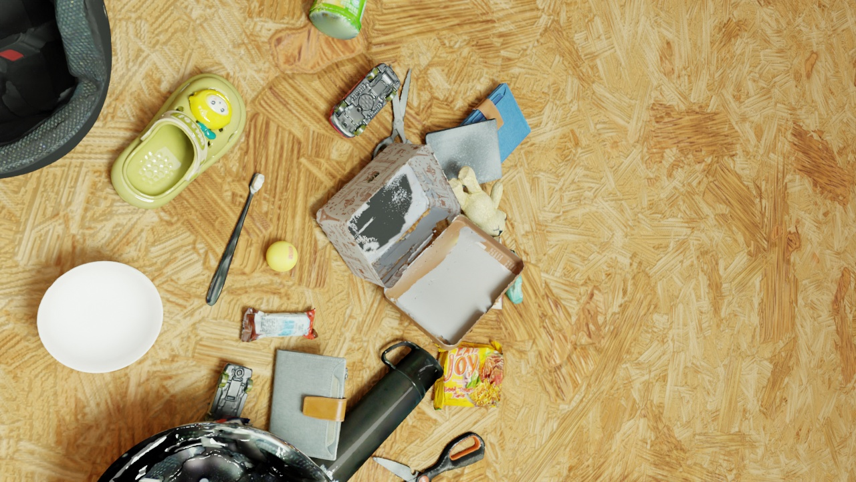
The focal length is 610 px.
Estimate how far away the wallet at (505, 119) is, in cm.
100.7
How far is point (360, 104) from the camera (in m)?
0.844
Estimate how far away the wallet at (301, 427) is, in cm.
79.5
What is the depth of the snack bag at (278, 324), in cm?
81.0
